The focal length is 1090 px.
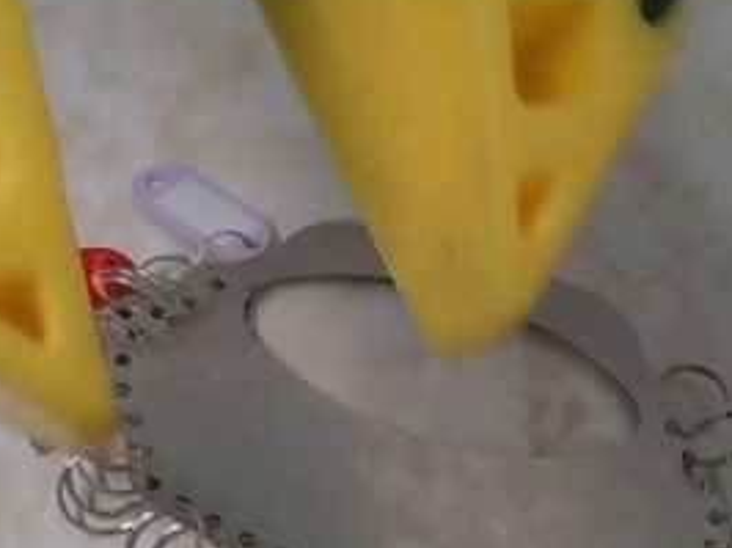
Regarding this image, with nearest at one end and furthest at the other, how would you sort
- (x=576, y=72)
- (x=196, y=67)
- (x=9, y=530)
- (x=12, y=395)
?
1. (x=12, y=395)
2. (x=576, y=72)
3. (x=9, y=530)
4. (x=196, y=67)

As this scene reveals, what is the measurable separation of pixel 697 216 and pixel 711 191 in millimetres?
13

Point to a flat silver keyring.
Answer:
(298, 472)

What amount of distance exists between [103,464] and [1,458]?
0.03 meters

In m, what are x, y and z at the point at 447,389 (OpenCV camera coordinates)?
(0.023, 0.033, 0.306)

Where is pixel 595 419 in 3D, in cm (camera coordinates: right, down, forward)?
(6.5, 4.2, 30.6)

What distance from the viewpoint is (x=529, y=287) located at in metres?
0.11

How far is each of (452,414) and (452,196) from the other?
199 millimetres

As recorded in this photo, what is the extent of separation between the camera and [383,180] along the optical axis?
0.400 ft

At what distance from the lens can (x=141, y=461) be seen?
280mm

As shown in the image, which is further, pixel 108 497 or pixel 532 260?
pixel 108 497

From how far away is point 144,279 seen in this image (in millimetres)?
315

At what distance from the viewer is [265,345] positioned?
30.8 cm

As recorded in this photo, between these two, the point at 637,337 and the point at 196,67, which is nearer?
the point at 637,337

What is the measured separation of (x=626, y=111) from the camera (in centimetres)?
11.0

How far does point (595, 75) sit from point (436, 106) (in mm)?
16

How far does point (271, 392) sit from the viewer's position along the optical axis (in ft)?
0.98

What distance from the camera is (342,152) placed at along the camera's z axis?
131mm
